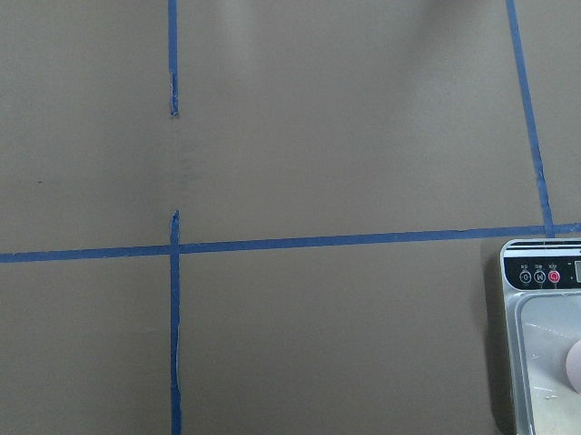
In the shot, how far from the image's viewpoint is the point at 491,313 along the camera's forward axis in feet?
1.434

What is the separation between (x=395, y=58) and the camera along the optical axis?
0.484m

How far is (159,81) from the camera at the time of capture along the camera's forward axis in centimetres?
47.6

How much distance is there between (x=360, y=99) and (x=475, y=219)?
0.182 meters

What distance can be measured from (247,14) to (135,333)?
1.237ft

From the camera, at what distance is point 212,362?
0.425 meters

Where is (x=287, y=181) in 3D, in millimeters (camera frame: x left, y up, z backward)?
(4, 42, -458)

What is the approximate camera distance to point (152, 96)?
47.2cm

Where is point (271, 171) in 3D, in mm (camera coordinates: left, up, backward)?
(21, 53, -460)

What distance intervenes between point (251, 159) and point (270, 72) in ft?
0.344

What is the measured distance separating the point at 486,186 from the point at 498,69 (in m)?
0.140

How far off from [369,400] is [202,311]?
190 millimetres

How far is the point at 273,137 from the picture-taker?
0.466 meters

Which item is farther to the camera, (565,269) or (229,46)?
(229,46)

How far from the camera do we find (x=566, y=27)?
0.492 m

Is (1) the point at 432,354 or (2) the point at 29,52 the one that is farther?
(2) the point at 29,52

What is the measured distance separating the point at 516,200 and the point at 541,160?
0.183ft

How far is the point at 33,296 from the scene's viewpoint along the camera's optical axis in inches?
17.05

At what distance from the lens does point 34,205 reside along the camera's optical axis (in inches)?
17.70

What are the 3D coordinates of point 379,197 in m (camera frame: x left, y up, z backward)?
(-0.095, 0.025, -0.457)
